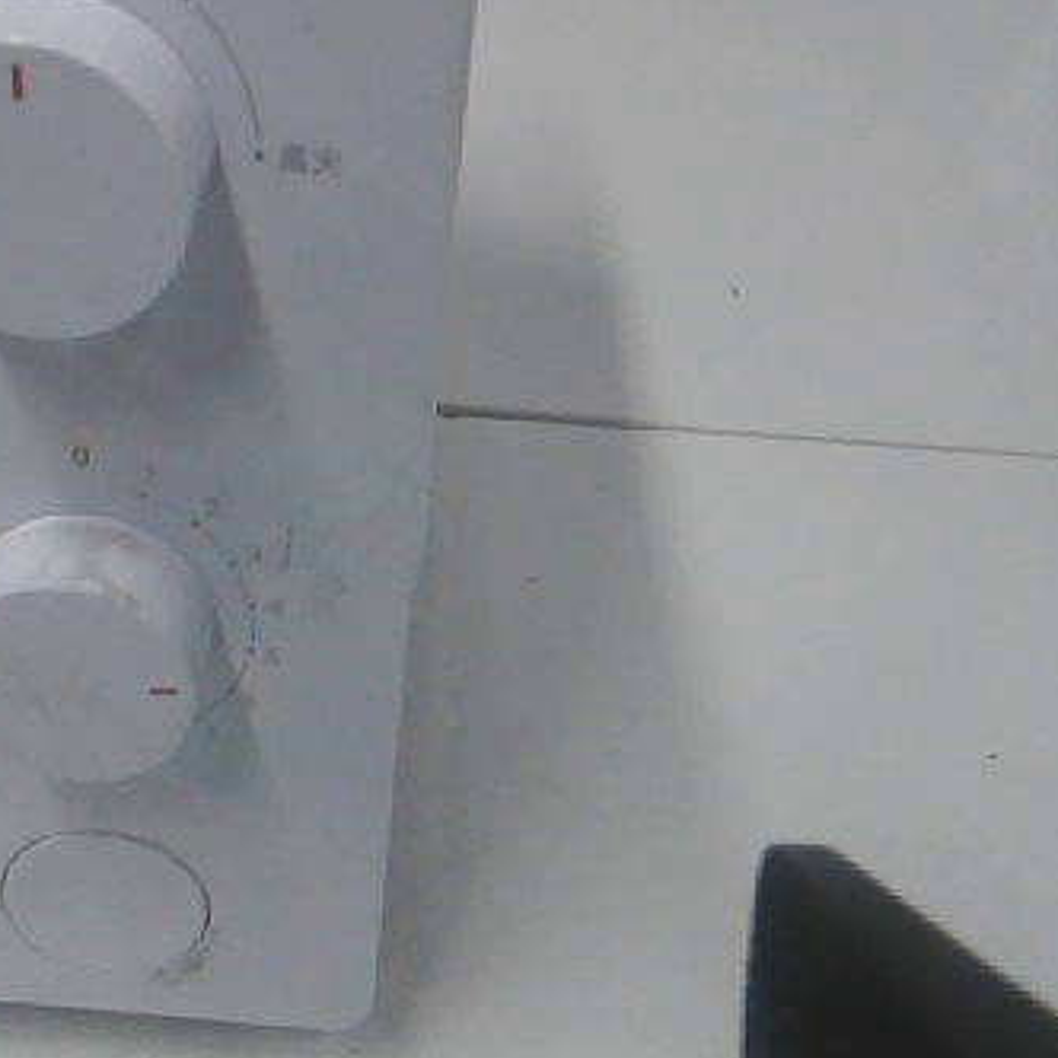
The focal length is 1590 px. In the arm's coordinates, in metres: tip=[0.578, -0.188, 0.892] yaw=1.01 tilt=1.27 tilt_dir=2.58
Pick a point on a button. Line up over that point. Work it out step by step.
Button: pixel (100, 900)
Going straight down, the gripper lands: below the picture
Offset right in the picture ≈ -0.033 m
Offset up in the picture ≈ 0.099 m
Picture right, in the arm's axes = (cos(yaw), sin(yaw)) = (cos(1.01), sin(1.01)) = (0.532, 0.847)
Picture up, in the arm's axes = (-sin(yaw), cos(yaw)) = (-0.847, 0.532)
Move = offset right × picture right + offset up × picture up = -0.033 × (0.532, 0.847) + 0.099 × (-0.847, 0.532) = (-0.101, 0.025) m
New position = tip + move = (0.578, -0.188) + (-0.101, 0.025) = (0.477, -0.163) m
Distance to move = √((-0.101)² + 0.025²) = 0.104 m
Lined up to begin with (within 0.02 m)? 0.104 ≥ 0.02, so no
